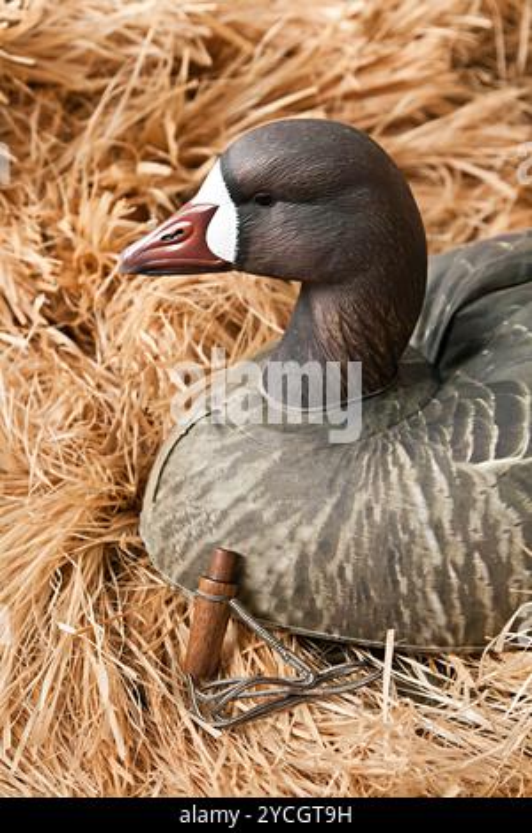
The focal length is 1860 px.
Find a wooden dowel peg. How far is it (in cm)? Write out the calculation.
Position in the image: (211, 615)
Opposite edges: (197, 679), (226, 550)
Span in pixels = sqrt((226 - 197)**2 + (679 - 550)**2) = 132 px
True span ~ 5.7 cm
Depth = focal length * true span / span in pixels = 1860 * 5.7 / 132 = 80.3 cm
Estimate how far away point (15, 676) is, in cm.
81.9
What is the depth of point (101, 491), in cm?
88.9
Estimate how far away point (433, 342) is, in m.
0.87
